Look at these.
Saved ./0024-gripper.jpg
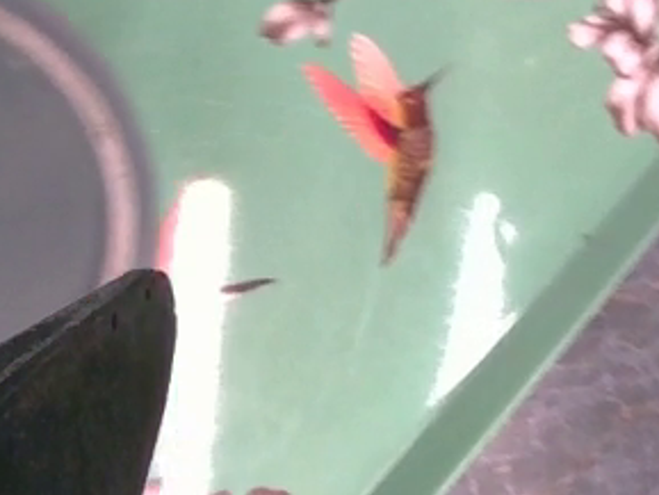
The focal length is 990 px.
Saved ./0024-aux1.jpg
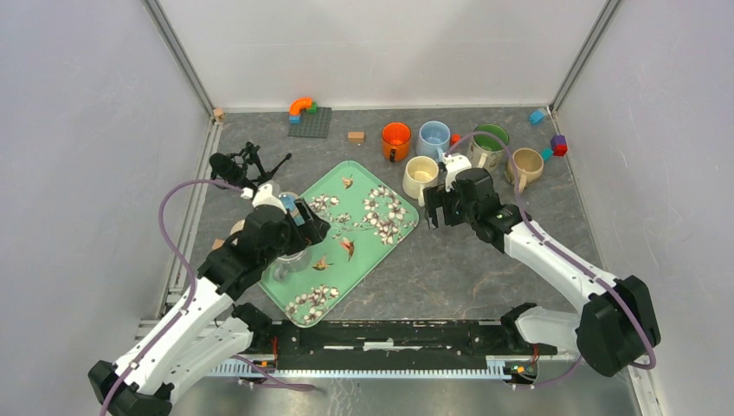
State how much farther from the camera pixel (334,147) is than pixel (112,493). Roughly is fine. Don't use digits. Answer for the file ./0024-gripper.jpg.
eighteen centimetres

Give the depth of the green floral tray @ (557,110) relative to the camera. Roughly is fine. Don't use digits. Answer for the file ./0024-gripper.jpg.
thirty-four centimetres

